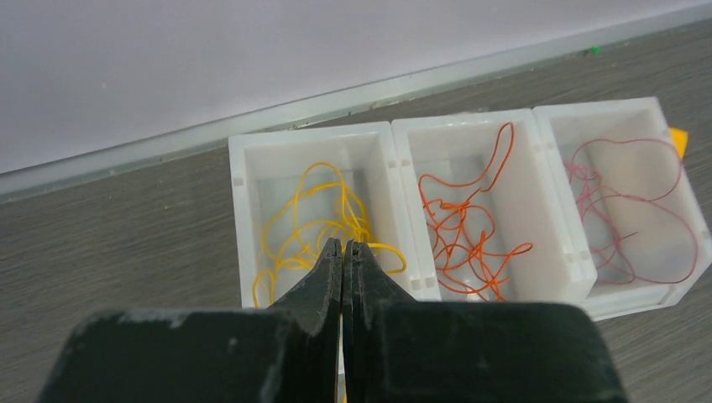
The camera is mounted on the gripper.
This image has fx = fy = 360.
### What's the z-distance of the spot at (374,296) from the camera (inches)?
3.4 inches

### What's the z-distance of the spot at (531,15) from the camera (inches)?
14.6 inches

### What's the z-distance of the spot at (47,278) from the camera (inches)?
11.5 inches

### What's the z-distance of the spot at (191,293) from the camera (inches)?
11.9 inches

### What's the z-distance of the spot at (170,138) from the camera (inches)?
13.5 inches

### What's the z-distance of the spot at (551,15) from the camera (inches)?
15.1 inches

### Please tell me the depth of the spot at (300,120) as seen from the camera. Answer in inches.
14.4 inches

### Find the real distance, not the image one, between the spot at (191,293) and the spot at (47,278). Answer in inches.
4.5 inches

